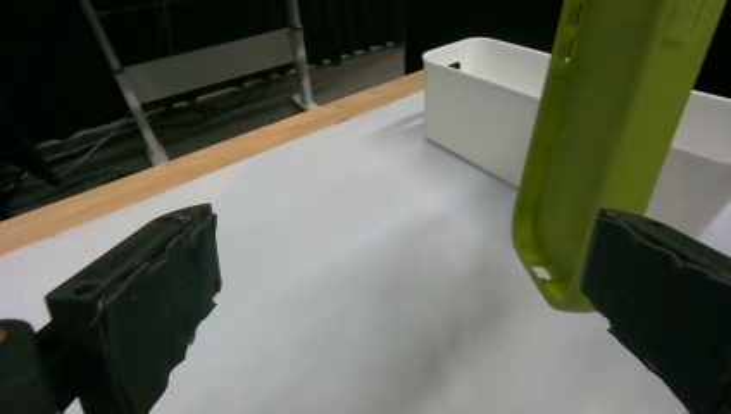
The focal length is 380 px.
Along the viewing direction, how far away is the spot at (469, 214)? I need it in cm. 33.4
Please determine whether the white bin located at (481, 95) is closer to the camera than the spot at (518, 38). yes
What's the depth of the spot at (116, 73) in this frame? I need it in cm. 137.3
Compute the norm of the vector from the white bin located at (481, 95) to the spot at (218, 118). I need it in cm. 186.6
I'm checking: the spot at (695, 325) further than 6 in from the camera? no
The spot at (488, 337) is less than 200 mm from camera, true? no
